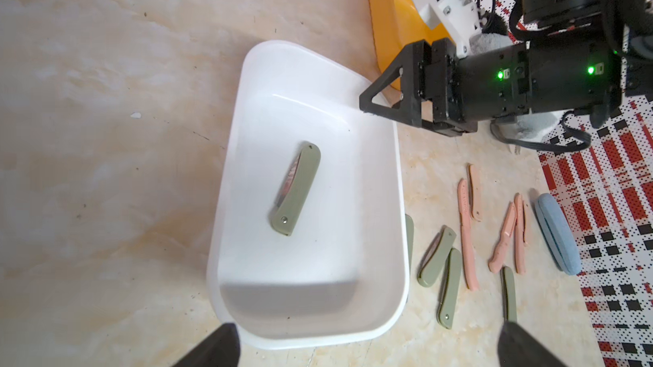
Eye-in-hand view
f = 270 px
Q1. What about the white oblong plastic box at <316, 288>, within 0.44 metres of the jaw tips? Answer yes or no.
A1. Yes.

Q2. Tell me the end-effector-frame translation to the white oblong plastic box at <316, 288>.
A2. 0.048 metres left, 0.115 metres down, 0.130 metres forward.

